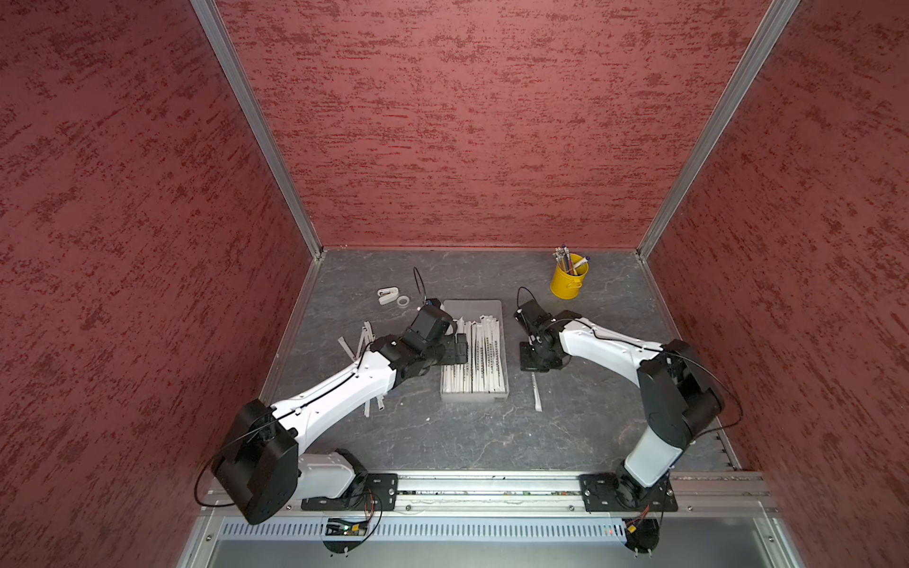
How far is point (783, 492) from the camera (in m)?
0.726
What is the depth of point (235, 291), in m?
0.831
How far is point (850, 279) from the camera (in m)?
0.602
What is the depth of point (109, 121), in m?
0.536
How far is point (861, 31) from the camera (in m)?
0.588
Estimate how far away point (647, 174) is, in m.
1.036
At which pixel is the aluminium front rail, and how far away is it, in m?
(735, 492), 0.775 m
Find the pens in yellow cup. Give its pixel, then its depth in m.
(561, 254), 0.977 m
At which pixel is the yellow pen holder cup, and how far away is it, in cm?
(564, 285), 105.1 cm
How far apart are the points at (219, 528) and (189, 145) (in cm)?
79.5
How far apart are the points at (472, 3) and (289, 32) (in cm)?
40.6
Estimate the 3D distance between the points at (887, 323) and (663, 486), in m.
0.501
